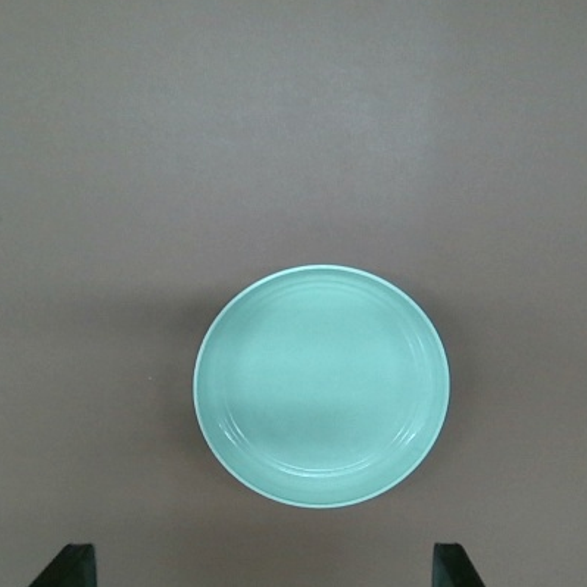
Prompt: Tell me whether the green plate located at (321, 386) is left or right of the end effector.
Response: right

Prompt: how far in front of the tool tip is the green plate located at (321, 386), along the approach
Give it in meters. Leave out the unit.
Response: 0.30

